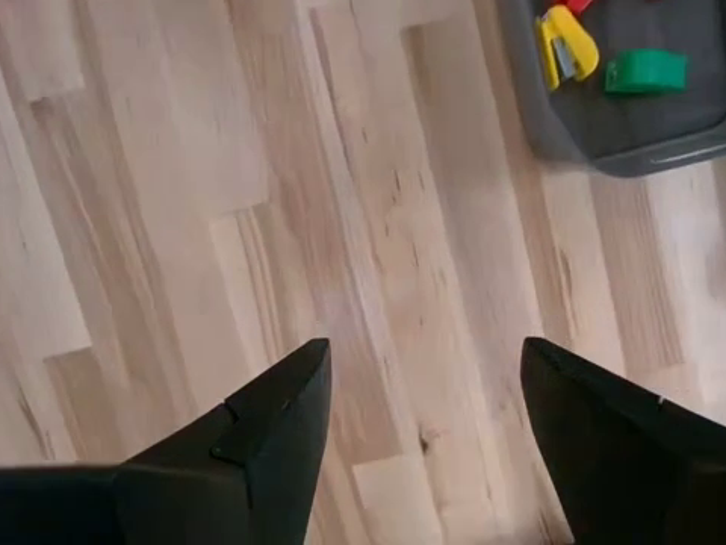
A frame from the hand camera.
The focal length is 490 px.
**does the camera sit more than 15 cm from the spot at (x=365, y=105)
True or false?**
true

**Tell me the distance from the viewpoint to the spot at (x=124, y=199). Give it in cm.**
approx. 28.9 cm

**How far away does the spot at (x=123, y=436) sit from the point where this was shot? Give it in cm.**
approx. 30.8 cm

**what is distance of the spot at (x=251, y=277) to the camera
Give it in cm.**
approx. 29.2 cm

**From the camera, how far is the spot at (x=688, y=288)? Give it in cm.**
approx. 28.2 cm

**Give me the direct distance from the spot at (x=688, y=288) to the spot at (x=251, y=277). Give it in cm.**
approx. 26.1 cm

**Can you tell how far the spot at (x=515, y=338) is from the camera? Give it in cm.**
approx. 29.1 cm

**Say the depth of the spot at (x=651, y=270). Give it in cm.**
approx. 28.1 cm

